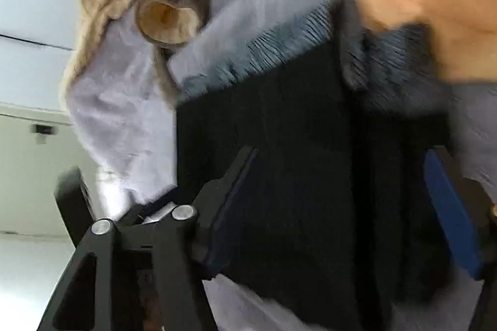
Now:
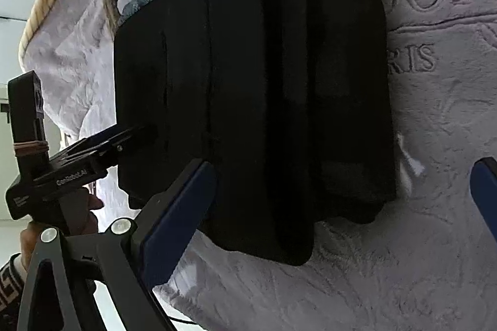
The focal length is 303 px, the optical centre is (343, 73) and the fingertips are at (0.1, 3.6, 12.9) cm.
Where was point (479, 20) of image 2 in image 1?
out of view
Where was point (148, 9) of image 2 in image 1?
[218, 95]
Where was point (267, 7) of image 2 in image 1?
[355, 131]
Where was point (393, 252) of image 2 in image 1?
[452, 324]
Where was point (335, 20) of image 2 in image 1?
[419, 151]
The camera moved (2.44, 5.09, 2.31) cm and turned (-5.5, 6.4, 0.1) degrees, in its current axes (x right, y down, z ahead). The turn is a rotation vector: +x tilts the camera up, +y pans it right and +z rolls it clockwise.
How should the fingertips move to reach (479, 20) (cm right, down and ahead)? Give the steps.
Match in image 1: out of view, so can't triangulate
Depth by eye ≈ 12.8 cm
Right of the camera ≈ 6.3 cm
Down from the camera ≈ -2.4 cm
Offset = (right, down, depth) − fingertips = (6.3, -2.4, 12.8) − (0.1, 3.6, 12.9) = (6.2, -6.0, -0.1) cm
Between the fingers? no
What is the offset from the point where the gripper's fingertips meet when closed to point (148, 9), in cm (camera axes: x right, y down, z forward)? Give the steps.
Match in image 1: (218, 95)
Lens distortion: too large to triangulate
Depth by eye ≈ 19.2 cm
Right of the camera ≈ -14.8 cm
Down from the camera ≈ -4.9 cm
Offset = (right, down, depth) − fingertips = (-14.8, -4.9, 19.2) − (0.1, 3.6, 12.9) = (-14.9, -8.5, 6.3) cm
Between the fingers? no
